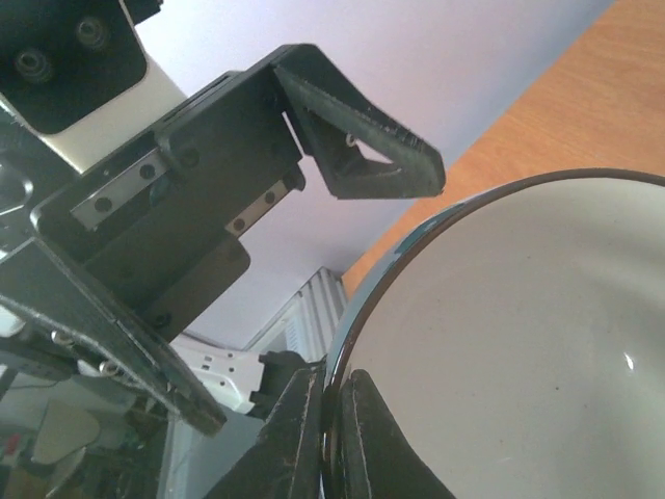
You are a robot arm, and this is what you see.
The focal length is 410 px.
**Is the separation between the surface at (x=144, y=453) and the camera under 300 cm?**
Yep

**How far away does the surface at (x=499, y=294) sit from the point where this was shot? (Unit: centimetres) No need to be exact. Number only.**
13

**Depth check: is the surface at (x=190, y=206) in front of the surface at (x=210, y=373) from the camera's point of view?**
Yep

